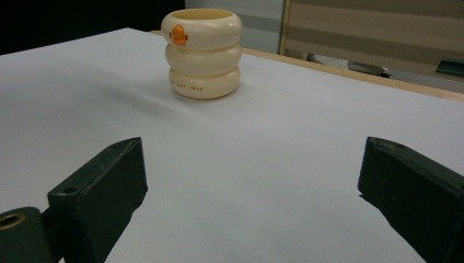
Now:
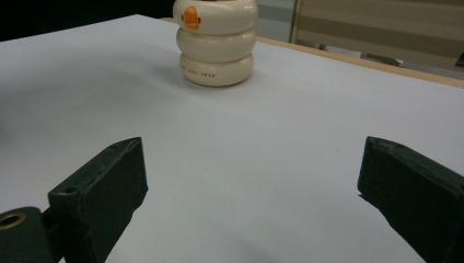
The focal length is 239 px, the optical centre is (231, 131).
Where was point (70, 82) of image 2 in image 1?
[60, 97]
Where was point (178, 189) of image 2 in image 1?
[167, 201]
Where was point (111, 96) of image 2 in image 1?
[101, 111]
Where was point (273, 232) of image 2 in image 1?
[257, 240]
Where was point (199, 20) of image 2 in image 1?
[186, 37]
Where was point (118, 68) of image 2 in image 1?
[108, 82]
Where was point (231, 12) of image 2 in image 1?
[216, 29]
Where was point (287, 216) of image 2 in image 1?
[271, 224]
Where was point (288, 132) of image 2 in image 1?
[273, 142]
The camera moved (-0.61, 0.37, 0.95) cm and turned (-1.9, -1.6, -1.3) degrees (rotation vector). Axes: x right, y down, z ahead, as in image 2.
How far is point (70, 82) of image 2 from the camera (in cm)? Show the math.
Match in image 1: (60, 97)
Lens distortion: small
Corrected for the turn = (60, 97) rotated by (1.9, 1.6, 1.3) degrees = (70, 86)
Parallax in y = 86 − 82 = 4 px, too small to triangulate
Depth by eye ≈ 31.9 cm
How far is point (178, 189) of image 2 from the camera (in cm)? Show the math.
Match in image 1: (167, 201)
Lens distortion: small
Corrected for the turn = (167, 201) rotated by (1.9, 1.6, 1.3) degrees = (173, 191)
Parallax in x = 173 − 178 = -5 px, too small to triangulate
Depth by eye ≈ 18.2 cm
